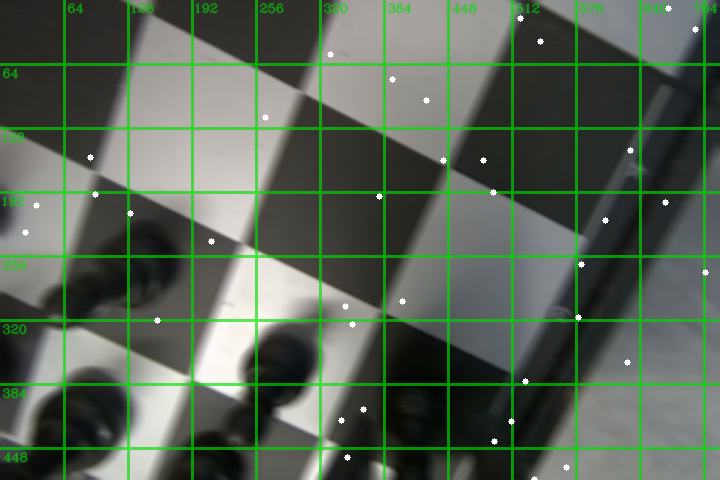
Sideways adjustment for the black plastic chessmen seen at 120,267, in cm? Left by 7 cm.
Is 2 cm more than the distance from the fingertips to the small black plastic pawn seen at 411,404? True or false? True.
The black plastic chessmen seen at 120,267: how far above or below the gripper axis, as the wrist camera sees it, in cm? Up by 3 cm.
